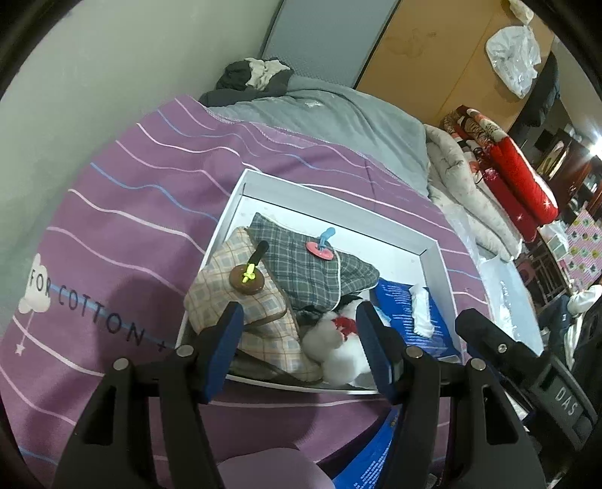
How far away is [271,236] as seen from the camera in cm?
18.6

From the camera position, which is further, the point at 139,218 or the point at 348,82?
the point at 348,82

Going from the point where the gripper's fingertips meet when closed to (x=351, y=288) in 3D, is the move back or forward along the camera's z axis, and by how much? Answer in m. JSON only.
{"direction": "forward", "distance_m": 0.055}

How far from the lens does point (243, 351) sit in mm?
128

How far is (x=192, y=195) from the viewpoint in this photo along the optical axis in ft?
0.654

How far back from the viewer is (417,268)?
28.7 centimetres

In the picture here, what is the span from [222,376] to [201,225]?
5.92 inches

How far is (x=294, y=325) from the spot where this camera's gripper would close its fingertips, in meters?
0.029

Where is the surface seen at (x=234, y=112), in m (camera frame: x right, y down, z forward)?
(-0.124, -0.264, 0.384)

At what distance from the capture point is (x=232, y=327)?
9.6cm

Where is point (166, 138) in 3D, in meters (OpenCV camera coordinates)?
(-0.166, -0.139, 0.233)

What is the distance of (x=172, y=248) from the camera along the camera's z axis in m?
0.165

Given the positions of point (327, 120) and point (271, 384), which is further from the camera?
point (327, 120)

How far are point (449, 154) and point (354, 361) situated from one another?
740 mm

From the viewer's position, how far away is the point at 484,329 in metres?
0.094

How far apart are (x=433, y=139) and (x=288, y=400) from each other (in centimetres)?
95.1

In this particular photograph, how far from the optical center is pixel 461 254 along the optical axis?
12.48 inches

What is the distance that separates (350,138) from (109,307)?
0.559m

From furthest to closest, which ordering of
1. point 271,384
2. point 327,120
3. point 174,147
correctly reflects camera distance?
1. point 327,120
2. point 174,147
3. point 271,384

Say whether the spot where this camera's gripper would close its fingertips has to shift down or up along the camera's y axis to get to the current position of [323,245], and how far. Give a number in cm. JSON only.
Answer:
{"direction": "up", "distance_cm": 3.8}

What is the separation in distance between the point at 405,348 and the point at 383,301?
0.145 meters

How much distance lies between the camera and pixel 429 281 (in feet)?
0.892

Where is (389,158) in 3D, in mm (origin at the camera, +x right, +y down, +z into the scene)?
(251, -246, 568)

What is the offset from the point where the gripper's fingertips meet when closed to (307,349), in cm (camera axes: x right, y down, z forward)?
(0.6, 3.3, 1.6)

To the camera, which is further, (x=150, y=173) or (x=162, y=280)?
(x=150, y=173)

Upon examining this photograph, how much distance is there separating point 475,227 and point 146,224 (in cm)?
88.9

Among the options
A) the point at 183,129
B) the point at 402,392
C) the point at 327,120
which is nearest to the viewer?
the point at 402,392
